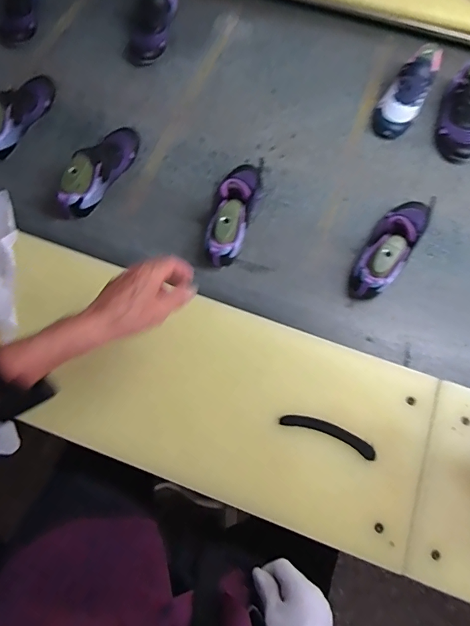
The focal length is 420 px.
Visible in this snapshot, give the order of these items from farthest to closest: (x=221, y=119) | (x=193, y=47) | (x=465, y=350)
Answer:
(x=193, y=47) > (x=221, y=119) > (x=465, y=350)

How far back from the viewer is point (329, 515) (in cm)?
56.3

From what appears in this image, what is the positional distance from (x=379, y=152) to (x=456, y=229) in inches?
8.47

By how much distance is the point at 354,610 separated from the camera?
116.2 centimetres

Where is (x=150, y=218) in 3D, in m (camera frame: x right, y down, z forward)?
(-0.157, -0.176, 0.776)

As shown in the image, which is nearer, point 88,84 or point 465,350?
point 465,350

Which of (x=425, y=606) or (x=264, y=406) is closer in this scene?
(x=264, y=406)

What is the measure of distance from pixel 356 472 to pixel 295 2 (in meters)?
1.026

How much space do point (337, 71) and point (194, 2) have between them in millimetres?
375

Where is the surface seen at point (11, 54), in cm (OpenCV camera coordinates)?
(-49.2, -56.9, 92.0)

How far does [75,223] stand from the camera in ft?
2.486

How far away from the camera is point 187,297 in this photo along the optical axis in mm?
516

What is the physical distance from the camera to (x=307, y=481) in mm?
579

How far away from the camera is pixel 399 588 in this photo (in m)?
1.162

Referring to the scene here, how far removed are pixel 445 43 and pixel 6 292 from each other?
1.013 metres

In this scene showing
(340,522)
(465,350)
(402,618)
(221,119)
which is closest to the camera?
(340,522)

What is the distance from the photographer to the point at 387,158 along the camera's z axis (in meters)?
0.833

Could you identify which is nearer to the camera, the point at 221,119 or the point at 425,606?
the point at 221,119

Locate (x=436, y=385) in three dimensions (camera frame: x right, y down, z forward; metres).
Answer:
(0.295, 0.106, 0.612)

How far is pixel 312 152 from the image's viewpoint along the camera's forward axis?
0.832 meters

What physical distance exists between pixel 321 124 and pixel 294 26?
29.0 cm

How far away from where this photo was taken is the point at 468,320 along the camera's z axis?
0.720 m

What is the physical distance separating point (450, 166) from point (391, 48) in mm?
327
